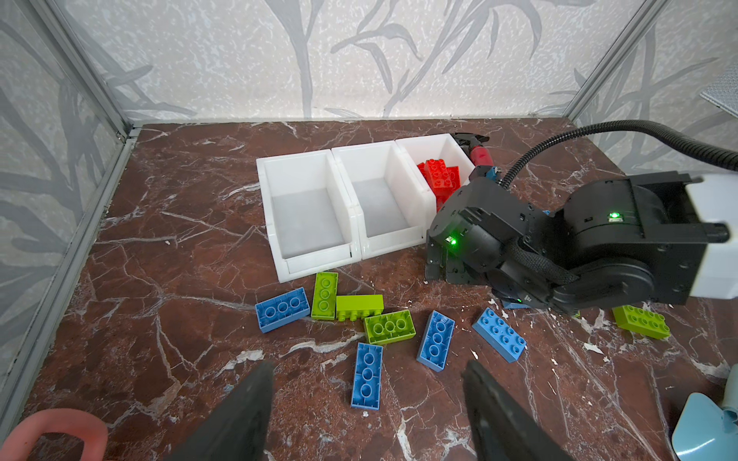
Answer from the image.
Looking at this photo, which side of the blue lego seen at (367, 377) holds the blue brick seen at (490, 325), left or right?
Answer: right
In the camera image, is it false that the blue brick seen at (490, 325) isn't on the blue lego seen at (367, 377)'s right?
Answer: yes
